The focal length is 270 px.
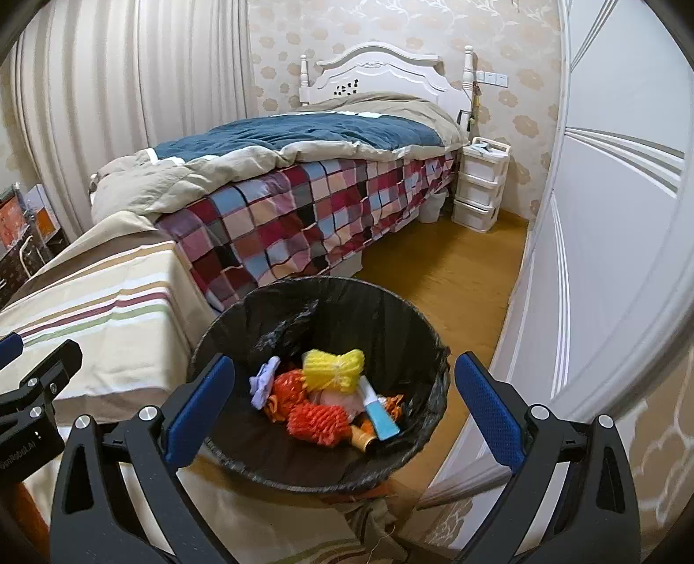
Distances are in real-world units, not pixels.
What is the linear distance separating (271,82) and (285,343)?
8.857ft

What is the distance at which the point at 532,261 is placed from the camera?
82.7cm

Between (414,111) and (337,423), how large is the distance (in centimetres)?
162.6

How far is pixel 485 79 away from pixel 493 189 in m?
0.813

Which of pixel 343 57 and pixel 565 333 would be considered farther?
pixel 343 57

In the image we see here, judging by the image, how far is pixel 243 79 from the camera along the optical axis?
1.817 meters

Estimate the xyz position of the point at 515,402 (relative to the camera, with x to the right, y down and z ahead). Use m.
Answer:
(0.055, 0.039, 0.070)

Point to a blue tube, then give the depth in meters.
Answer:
[377, 418], 0.285 meters

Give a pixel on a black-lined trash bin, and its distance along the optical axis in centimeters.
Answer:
(388,304), 33.8 centimeters

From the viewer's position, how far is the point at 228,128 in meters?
1.357

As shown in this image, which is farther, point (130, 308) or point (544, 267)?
point (544, 267)

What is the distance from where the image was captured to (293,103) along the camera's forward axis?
7.227ft

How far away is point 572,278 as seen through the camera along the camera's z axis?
0.310 metres

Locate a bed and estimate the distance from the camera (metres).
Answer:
(301, 189), 0.672 metres

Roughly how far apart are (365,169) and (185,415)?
2.969ft

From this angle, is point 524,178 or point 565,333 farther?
point 524,178

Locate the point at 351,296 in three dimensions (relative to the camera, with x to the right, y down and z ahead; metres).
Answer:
(0.006, 0.019, 0.360)

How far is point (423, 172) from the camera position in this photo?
1.218 m

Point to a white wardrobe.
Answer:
(609, 216)

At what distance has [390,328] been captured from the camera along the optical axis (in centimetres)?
33.7

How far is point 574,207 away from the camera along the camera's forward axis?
39.8 centimetres

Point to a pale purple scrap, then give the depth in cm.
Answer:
(264, 379), 31.4 cm
